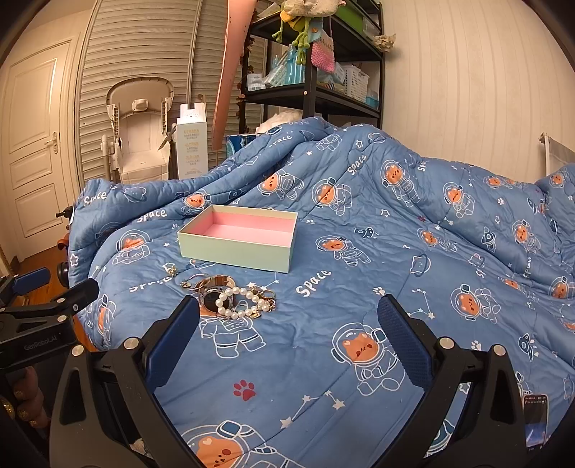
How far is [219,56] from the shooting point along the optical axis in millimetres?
1335

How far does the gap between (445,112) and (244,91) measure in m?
1.20

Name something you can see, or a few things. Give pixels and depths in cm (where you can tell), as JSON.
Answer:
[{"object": "blue quilt", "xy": [395, 252], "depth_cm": 42.4}, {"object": "pearl bracelet", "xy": [241, 301]}, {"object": "open box", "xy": [237, 252], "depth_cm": 35.0}]

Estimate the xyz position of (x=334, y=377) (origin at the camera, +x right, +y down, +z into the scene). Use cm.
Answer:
(4.9, 15.0, 19.0)

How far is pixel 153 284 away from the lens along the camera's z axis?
0.951 feet

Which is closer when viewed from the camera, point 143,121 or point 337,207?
point 337,207

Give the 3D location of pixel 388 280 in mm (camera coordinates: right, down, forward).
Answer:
(173, 83, 342)

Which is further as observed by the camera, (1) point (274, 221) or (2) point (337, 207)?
(2) point (337, 207)

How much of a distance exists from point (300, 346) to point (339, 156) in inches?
18.31

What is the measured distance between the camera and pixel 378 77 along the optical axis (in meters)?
1.15

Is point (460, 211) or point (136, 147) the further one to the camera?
point (136, 147)

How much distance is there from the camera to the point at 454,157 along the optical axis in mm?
1011

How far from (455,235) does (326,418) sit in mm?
551

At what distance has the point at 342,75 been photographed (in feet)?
3.12

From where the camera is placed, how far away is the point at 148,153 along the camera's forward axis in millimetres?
1194

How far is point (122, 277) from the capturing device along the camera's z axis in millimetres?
284

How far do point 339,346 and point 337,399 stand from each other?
7.1cm

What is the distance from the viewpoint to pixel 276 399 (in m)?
0.16
